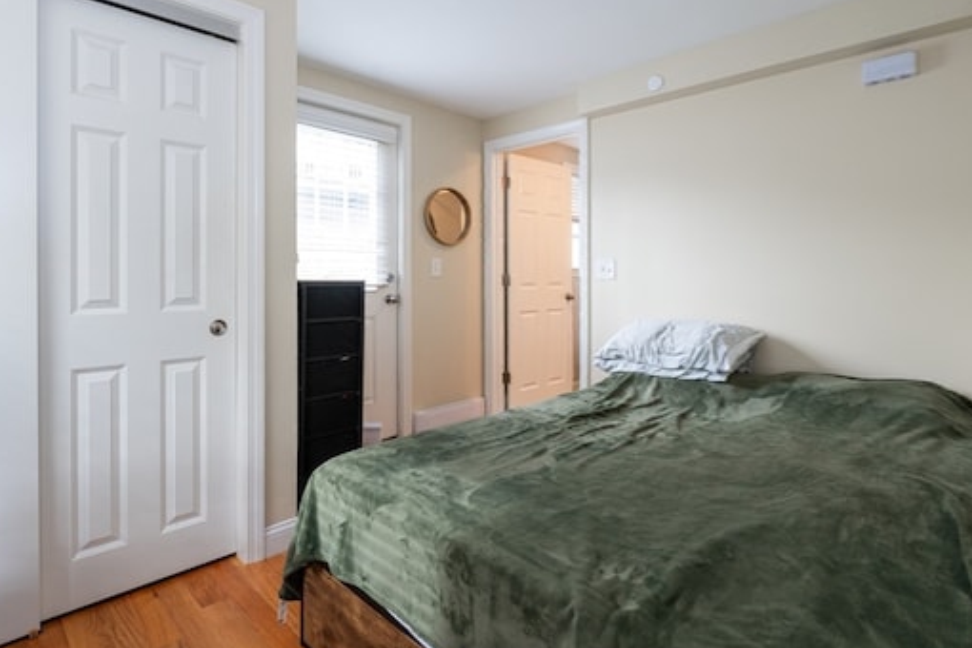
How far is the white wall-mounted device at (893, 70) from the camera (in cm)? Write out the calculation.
Endpoints: (861, 74), (918, 62)
True span ≈ 25.0 cm
Span in pixels = sqrt((918 - 861)^2 + (74 - 62)^2) = 58 px
Focal length ≈ 550 px
Distance = focal length * true span / span in pixels = 550 * 25.0 / 58 = 237.1 cm
